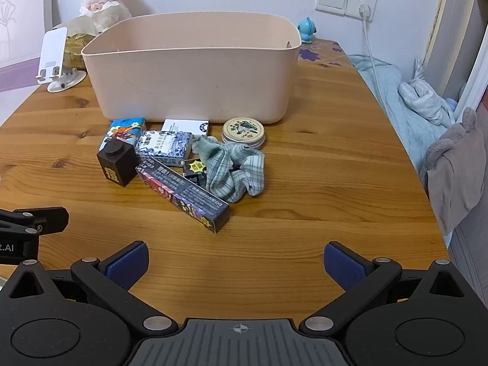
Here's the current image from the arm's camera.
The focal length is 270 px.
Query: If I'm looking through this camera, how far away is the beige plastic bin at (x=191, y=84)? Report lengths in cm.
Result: 32 centimetres.
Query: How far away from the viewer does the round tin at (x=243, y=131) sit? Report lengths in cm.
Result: 33 centimetres.
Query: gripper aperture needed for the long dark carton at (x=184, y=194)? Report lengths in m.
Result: 0.03 metres.
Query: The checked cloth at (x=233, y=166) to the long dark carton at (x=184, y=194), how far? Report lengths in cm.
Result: 6 centimetres.
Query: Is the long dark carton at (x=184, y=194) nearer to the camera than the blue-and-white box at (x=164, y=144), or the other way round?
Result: The long dark carton.
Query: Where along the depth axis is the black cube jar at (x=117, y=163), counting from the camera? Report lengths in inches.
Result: 11 inches.
